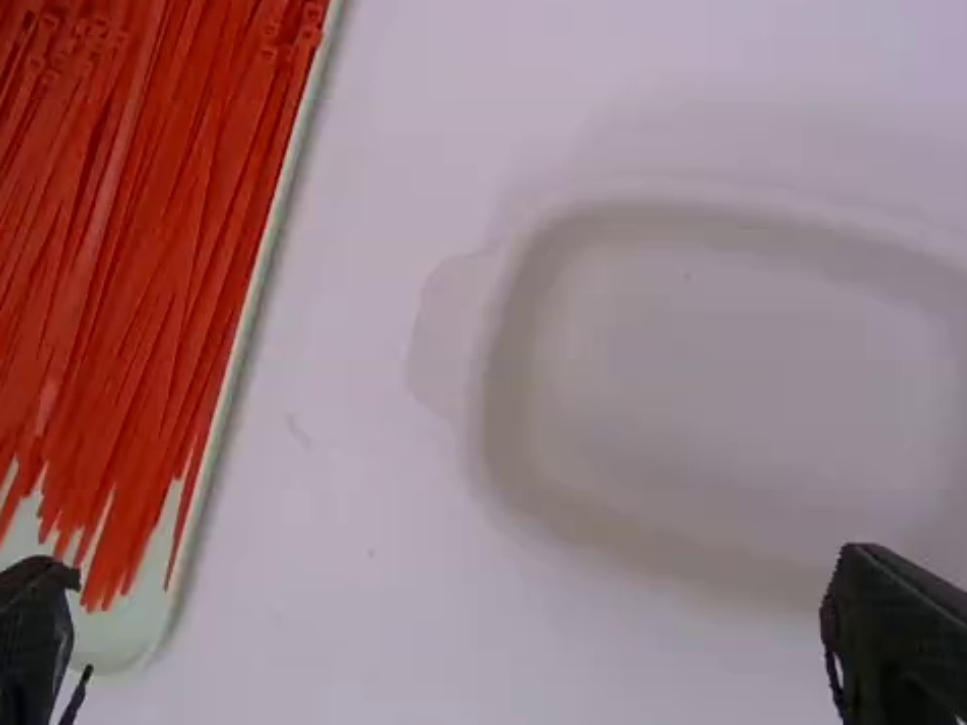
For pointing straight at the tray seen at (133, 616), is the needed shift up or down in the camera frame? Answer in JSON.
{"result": "down"}

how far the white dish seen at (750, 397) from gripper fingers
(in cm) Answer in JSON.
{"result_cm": 24.5}

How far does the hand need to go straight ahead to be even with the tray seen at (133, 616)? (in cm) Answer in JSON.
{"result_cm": 18.9}

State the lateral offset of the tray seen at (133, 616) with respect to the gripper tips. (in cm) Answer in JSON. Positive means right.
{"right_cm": -14.4}

